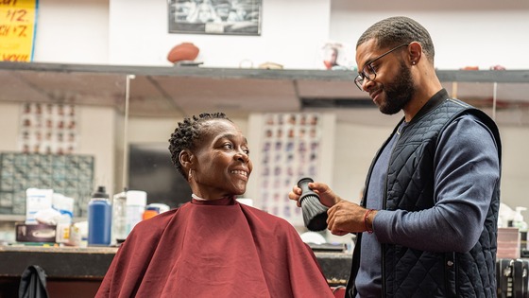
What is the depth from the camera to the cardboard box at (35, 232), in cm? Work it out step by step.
Edges: (15, 232), (56, 233)
Actual span across the view: about 19.9 cm
Span in pixels = sqrt((56 - 15)^2 + (233 - 232)^2) = 41 px
Focal length: about 700 px
Distance from the camera = focal length * actual span / span in pixels = 700 * 19.9 / 41 = 339.8 cm
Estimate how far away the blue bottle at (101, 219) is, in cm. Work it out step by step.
Edges: (99, 185), (99, 245)
Actual span across the view: about 29.6 cm
Span in pixels = 245 - 185 = 60 px
Distance from the camera = focal length * actual span / span in pixels = 700 * 29.6 / 60 = 345.3 cm
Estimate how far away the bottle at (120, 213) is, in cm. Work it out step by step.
Edges: (119, 192), (119, 243)
Actual span across the view: about 27.3 cm
Span in pixels = 243 - 192 = 51 px
Distance from the camera = focal length * actual span / span in pixels = 700 * 27.3 / 51 = 374.7 cm
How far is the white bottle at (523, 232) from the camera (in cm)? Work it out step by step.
Edges: (517, 206), (521, 253)
Actual span across the view: about 23.6 cm
Span in pixels = sqrt((521 - 517)^2 + (253 - 206)^2) = 47 px
Distance from the camera = focal length * actual span / span in pixels = 700 * 23.6 / 47 = 351.5 cm
